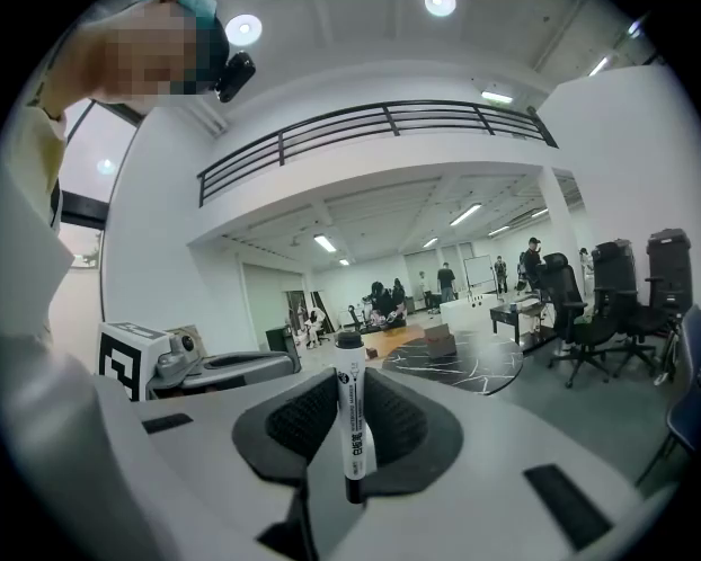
Tell me the distance from the viewpoint to the holder at (440,334).
=> Approx. 3 ft.
I want the depth gap: how far behind point (246,304) is point (305,242)?
=> Approx. 3 ft.
Checking: how far is point (237,143) from the holder at (440,334)?
=> Approx. 13 ft.
please estimate depth for point (203,287)
=> Approx. 7 ft.
Roughly how far is point (203,287) from point (305,242) in the actual scene?
=> Approx. 8 ft.
Depth to point (325,220), please.
=> Approx. 9 ft.
